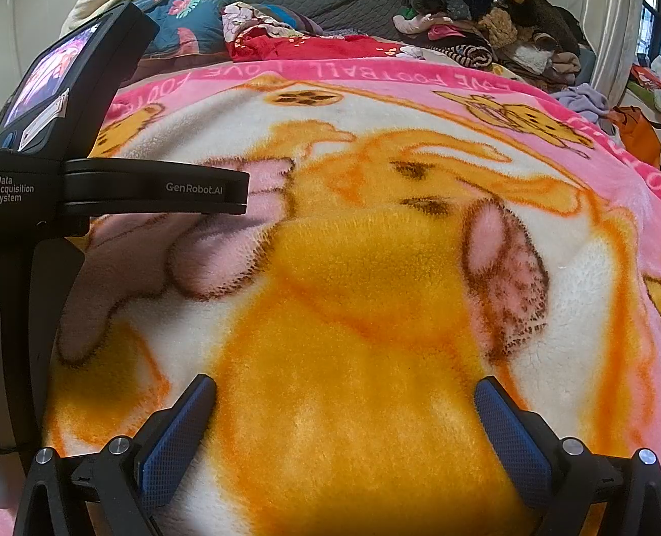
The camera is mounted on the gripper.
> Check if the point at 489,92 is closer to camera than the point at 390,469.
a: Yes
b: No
b
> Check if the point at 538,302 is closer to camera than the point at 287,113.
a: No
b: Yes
b
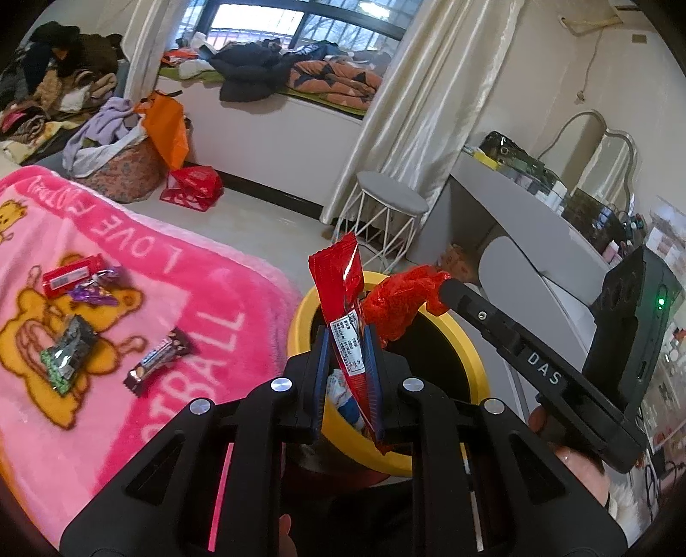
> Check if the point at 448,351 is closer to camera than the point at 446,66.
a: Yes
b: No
a
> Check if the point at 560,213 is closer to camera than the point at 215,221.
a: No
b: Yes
b
